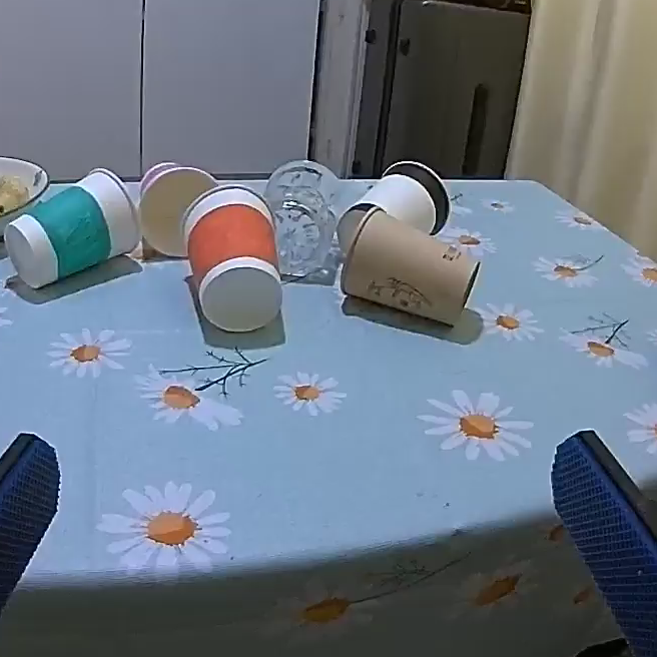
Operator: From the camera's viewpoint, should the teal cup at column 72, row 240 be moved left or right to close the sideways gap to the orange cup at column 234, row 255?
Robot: right
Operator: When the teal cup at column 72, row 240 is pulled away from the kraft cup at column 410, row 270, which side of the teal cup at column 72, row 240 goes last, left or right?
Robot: right
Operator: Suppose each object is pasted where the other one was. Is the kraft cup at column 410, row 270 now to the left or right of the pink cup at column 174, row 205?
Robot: left
